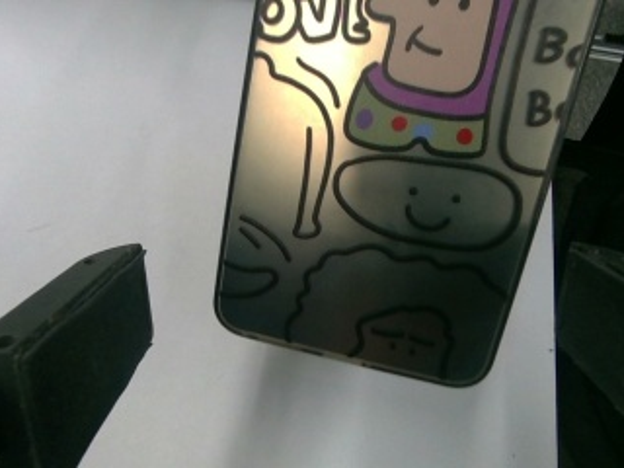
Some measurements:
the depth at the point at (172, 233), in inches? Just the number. 7.4
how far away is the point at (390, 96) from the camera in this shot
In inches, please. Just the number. 4.0
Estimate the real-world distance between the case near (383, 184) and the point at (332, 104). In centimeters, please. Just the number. 2.3
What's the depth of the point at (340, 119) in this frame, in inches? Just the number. 4.1
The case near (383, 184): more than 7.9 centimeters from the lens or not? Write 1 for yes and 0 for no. 1
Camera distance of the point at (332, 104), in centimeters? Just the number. 10.4
